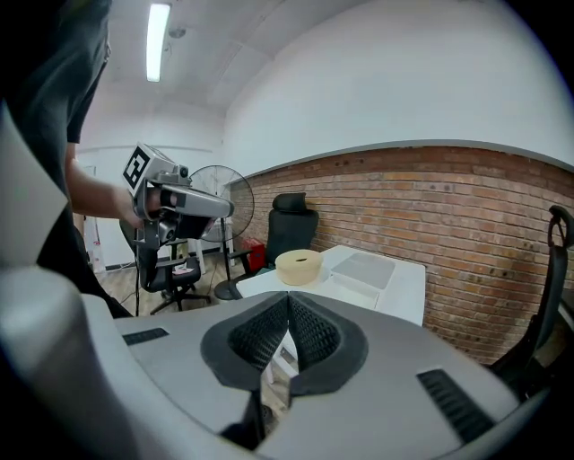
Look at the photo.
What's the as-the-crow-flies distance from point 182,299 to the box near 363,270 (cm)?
Somewhere around 173.1 cm.
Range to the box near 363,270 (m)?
Roughly 0.453 m from the viewpoint.
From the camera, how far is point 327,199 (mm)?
1089 mm, roughly.
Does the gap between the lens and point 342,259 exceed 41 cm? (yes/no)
Yes
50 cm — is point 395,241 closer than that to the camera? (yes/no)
No
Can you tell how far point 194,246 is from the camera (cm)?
Somewhere near 235.8 cm.
